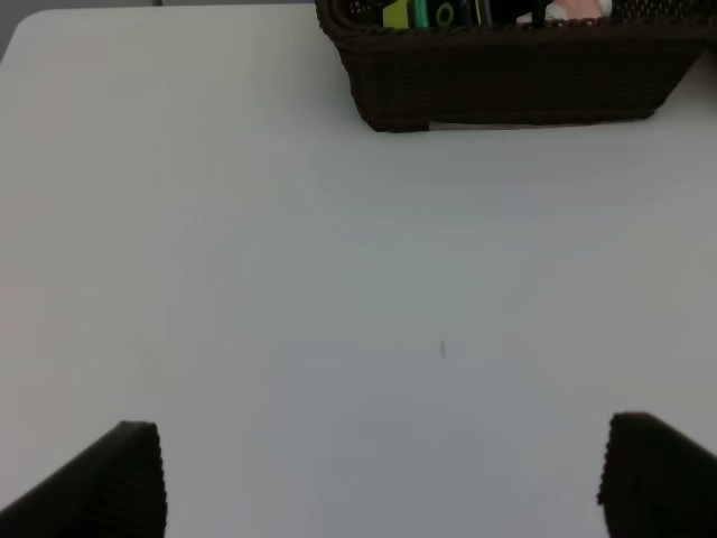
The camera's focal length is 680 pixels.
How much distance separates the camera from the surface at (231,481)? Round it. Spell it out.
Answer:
Fifteen inches.
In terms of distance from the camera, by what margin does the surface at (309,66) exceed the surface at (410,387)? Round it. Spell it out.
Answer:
Eight inches.
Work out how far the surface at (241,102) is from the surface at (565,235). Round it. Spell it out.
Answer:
Eleven inches.
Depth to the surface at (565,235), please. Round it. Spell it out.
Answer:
Nineteen inches.
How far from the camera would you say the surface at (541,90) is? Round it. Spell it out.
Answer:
Twenty inches.
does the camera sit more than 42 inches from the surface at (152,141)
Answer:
No.
